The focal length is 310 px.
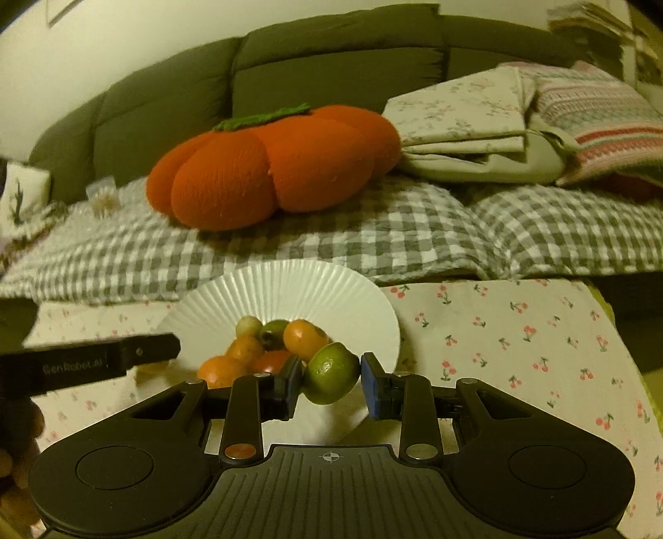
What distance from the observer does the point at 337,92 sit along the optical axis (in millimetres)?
666

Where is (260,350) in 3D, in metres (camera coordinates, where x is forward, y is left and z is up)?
(0.233, 0.056, -0.050)

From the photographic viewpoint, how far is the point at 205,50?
2.310 ft

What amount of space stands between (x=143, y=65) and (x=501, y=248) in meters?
1.30

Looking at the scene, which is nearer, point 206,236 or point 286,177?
point 286,177

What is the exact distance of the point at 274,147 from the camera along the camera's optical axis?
305 mm

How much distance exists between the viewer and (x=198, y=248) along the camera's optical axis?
349mm

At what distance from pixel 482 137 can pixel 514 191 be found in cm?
9.4

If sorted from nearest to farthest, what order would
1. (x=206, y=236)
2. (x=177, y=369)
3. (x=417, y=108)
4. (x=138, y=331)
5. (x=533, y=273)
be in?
(x=177, y=369) → (x=533, y=273) → (x=138, y=331) → (x=206, y=236) → (x=417, y=108)

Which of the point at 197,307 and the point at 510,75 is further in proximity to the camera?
the point at 510,75

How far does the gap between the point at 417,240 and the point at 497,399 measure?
0.26 meters

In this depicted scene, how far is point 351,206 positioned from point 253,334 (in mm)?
201

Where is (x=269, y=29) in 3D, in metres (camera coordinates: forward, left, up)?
(0.686, 0.192, 0.784)

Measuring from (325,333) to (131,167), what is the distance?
943 mm

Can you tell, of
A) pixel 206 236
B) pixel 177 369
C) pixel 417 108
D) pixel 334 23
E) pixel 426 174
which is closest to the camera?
pixel 177 369

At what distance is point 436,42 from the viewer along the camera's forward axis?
576mm

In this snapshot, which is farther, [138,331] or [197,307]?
[138,331]

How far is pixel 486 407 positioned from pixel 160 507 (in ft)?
0.28

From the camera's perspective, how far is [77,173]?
79.7cm

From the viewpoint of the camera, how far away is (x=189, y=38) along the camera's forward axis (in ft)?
2.44

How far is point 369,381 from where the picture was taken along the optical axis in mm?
112

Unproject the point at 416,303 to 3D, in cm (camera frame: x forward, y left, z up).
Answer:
(27.8, -7.7, -1.5)

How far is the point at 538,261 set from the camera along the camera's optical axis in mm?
276
